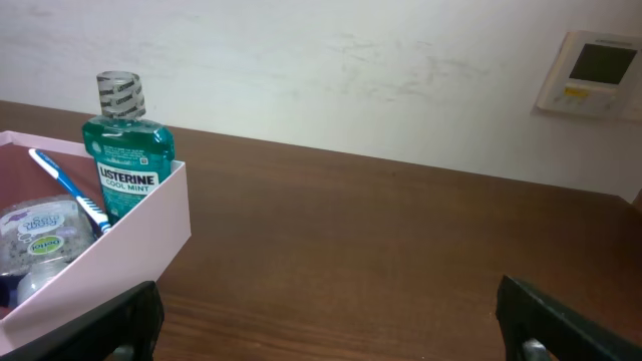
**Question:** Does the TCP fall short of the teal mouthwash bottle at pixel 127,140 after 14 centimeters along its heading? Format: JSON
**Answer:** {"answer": true}

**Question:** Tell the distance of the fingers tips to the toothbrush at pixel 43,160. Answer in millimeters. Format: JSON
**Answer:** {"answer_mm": 367}

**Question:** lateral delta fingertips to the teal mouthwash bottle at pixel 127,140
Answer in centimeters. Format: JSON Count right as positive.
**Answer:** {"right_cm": -16.4}

